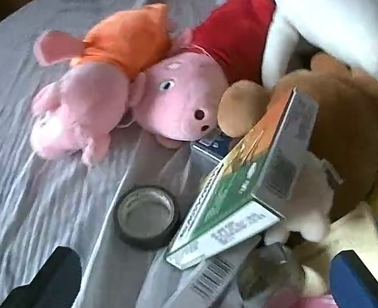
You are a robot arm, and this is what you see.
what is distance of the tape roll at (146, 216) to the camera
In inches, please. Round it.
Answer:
Estimated at 11 inches.
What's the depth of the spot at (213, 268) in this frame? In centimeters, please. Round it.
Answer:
Depth: 22 centimeters.
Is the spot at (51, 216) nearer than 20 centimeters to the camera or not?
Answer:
No
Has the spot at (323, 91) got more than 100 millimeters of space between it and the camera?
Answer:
Yes
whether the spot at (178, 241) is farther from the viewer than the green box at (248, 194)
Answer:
Yes
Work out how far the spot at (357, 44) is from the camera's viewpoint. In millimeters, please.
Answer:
Roughly 237 millimeters from the viewpoint.
